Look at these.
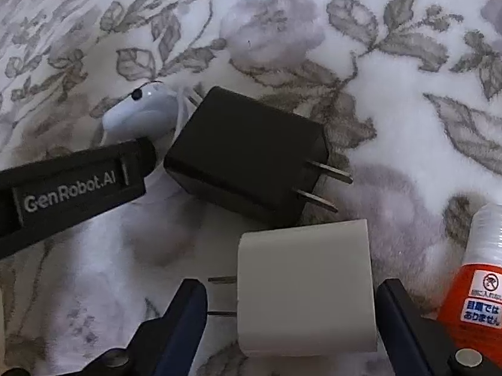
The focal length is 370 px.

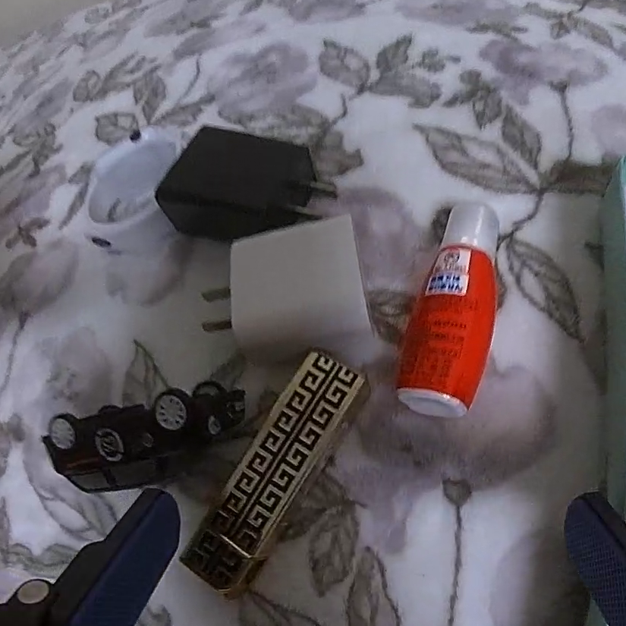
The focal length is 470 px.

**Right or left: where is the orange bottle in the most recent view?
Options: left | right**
right

